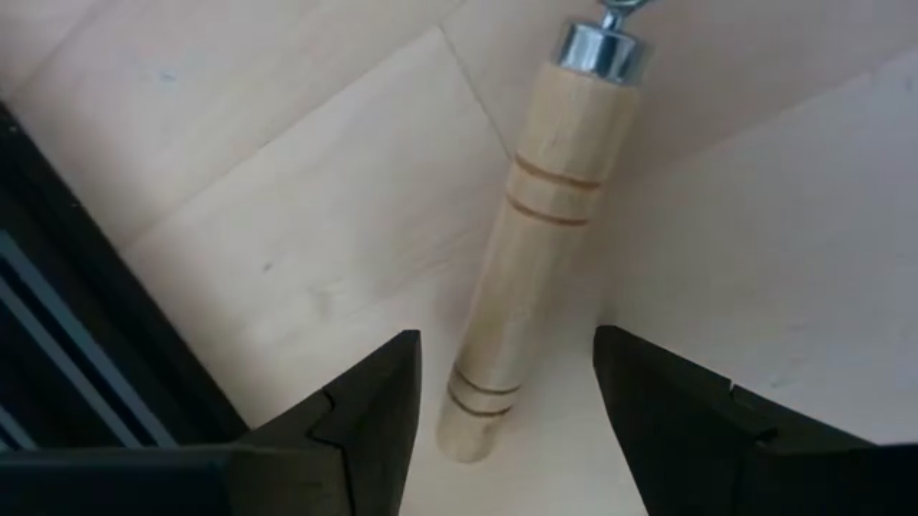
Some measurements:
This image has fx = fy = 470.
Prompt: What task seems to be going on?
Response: The gripper seems to be lining up to pick up a tool by its wooden handle.

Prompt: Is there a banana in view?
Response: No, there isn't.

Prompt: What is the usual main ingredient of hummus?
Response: Chickpeas

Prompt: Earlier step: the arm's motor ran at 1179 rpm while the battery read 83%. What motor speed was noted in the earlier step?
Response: 1179 rpm

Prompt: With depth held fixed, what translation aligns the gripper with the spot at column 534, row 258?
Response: 0.003m right and 0.027m up.

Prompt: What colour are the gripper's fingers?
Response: The gripper's fingers are black.

